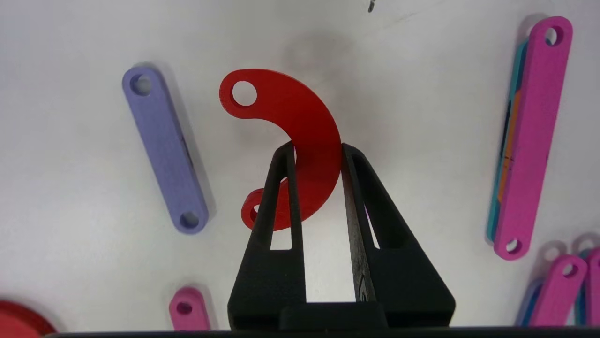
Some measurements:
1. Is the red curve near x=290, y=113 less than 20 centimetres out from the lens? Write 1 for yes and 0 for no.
1
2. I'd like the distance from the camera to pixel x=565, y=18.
14.5 centimetres
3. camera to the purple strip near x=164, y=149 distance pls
15.1 centimetres
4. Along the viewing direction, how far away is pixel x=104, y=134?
15.5 centimetres
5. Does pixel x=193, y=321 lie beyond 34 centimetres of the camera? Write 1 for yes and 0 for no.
0
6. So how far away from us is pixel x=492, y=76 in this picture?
16.1 centimetres
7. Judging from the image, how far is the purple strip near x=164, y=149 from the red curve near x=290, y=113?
7.4 centimetres
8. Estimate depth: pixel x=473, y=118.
16.6 centimetres
